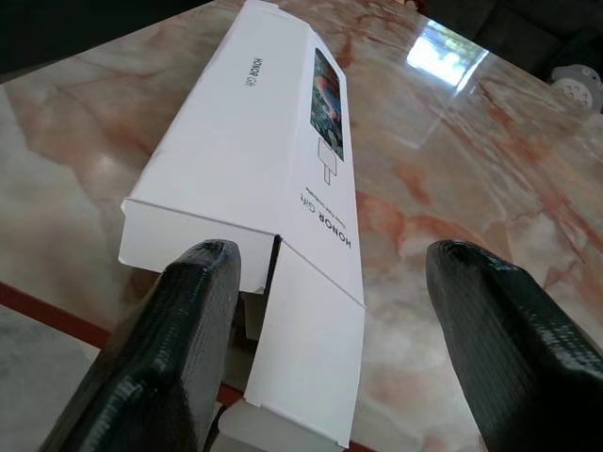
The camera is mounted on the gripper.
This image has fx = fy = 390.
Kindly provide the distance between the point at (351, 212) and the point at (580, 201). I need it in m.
roughly 0.332 m
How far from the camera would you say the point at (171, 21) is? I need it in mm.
About 329 mm.
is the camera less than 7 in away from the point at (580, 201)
no
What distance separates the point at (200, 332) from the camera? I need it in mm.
Maybe 65 mm.
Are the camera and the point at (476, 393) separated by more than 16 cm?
no
